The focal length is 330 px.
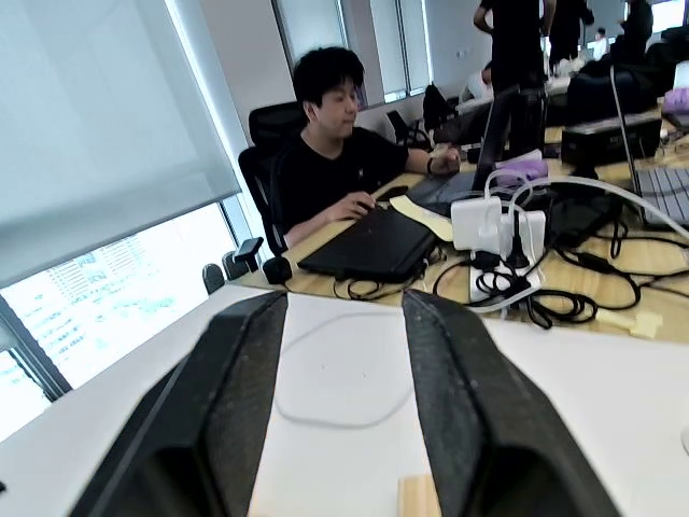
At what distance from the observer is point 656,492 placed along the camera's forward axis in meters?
0.223

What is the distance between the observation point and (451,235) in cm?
65.4

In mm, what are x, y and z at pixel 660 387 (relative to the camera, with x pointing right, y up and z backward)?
(284, -98, -290)

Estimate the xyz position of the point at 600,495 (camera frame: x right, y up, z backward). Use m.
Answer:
(0.036, -0.031, -0.046)

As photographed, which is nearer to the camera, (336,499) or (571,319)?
(336,499)

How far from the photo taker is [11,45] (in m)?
1.022

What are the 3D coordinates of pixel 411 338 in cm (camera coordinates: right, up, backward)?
(1.9, -1.7, -9.0)

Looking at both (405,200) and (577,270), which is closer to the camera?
(577,270)

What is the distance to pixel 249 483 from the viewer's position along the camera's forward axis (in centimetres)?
7.0

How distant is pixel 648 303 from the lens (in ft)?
1.297

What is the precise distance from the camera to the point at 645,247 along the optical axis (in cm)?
49.6

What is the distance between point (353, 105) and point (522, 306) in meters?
0.846

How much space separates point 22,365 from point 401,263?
138.3 cm

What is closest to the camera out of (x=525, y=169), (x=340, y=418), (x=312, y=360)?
(x=340, y=418)

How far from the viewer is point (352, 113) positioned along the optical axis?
3.345ft

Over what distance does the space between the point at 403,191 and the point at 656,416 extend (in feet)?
2.884

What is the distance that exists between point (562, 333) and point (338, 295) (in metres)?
0.331

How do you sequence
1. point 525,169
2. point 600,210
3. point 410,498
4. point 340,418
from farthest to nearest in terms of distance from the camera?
point 525,169, point 600,210, point 340,418, point 410,498

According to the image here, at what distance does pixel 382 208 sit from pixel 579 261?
20.14 inches

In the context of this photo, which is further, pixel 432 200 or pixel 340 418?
pixel 432 200

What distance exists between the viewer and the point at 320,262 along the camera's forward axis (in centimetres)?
67.8

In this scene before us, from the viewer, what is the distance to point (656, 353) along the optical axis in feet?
1.059

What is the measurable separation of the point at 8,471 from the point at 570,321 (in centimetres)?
70.4
